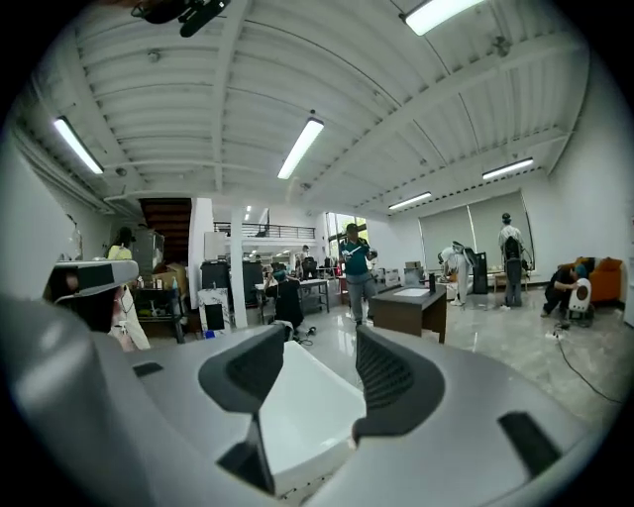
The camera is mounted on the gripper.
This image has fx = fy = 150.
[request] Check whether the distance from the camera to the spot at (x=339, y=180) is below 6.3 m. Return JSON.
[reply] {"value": true}
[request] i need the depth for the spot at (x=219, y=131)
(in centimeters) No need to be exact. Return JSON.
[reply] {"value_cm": 132}
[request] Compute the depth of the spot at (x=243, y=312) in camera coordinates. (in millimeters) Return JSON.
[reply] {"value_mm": 2701}
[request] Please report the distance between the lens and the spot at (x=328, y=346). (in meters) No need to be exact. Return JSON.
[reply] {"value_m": 1.96}
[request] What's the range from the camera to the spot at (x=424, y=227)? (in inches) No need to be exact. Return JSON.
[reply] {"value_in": 187}
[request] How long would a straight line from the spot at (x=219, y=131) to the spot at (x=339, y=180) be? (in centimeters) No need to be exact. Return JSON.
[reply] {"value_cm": 250}
